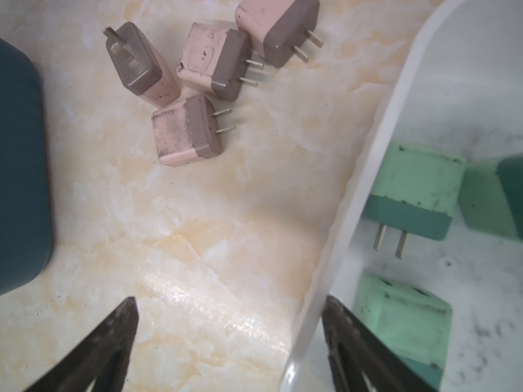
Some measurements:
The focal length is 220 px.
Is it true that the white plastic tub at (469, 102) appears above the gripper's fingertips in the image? yes
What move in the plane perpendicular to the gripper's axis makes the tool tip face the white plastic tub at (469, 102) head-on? 0.15 m right, 0.07 m up
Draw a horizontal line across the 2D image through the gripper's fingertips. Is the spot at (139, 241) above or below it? above
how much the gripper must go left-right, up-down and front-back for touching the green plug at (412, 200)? 0.10 m right, 0.03 m up, 0.05 m forward
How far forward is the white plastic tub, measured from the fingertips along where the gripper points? 0.09 m
